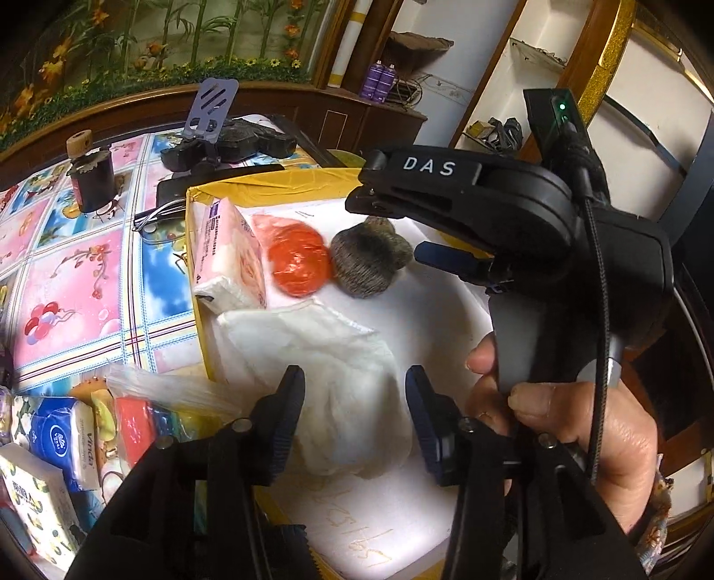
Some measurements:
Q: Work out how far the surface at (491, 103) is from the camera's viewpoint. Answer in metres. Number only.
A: 0.834
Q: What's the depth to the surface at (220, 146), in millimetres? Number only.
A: 287
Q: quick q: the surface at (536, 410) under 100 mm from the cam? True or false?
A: True
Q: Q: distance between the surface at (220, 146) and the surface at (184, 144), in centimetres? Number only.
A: 5.1
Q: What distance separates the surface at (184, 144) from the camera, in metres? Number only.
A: 0.261
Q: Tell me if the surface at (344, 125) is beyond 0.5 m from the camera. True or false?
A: True
